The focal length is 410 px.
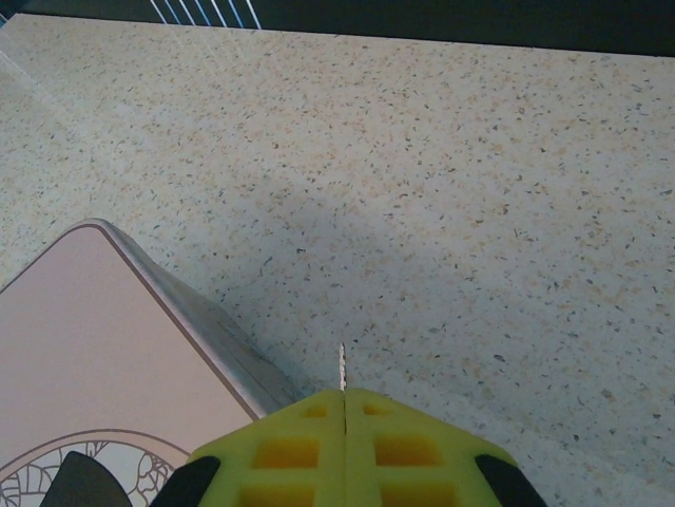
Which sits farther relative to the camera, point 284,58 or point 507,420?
point 284,58

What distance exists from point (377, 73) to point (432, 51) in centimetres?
3.8

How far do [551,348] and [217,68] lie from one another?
300 millimetres

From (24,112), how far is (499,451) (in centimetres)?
46.4

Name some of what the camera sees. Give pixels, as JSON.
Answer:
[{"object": "key", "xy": [342, 368]}]

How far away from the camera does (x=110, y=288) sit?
0.13 meters

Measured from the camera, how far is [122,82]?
348 mm

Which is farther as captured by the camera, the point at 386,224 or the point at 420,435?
the point at 386,224

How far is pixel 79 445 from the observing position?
0.11 metres

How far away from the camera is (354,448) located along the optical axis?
0.07 metres

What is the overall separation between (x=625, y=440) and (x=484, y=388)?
0.05 metres

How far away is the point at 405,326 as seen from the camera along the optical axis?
0.615ft

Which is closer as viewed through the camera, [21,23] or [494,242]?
[494,242]

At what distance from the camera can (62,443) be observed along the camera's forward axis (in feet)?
0.36

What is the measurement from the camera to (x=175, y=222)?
25.6 cm

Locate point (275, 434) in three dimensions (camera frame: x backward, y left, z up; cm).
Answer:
(-7.2, 1.1, -3.1)

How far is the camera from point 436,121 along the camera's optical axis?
23.7 centimetres

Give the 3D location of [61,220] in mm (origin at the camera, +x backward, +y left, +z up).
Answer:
(-287, 195, 26)
